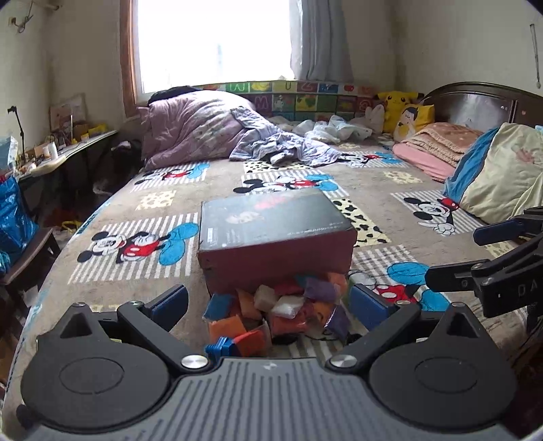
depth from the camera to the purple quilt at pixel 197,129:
127.3 centimetres
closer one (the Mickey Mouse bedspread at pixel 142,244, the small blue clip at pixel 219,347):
The small blue clip
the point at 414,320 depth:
8.0 centimetres
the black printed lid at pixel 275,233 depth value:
44.6 centimetres
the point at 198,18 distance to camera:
139.0 centimetres
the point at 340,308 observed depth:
39.4 centimetres
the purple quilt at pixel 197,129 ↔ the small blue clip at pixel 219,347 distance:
121.8 centimetres
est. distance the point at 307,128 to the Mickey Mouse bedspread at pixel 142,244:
136.4 centimetres
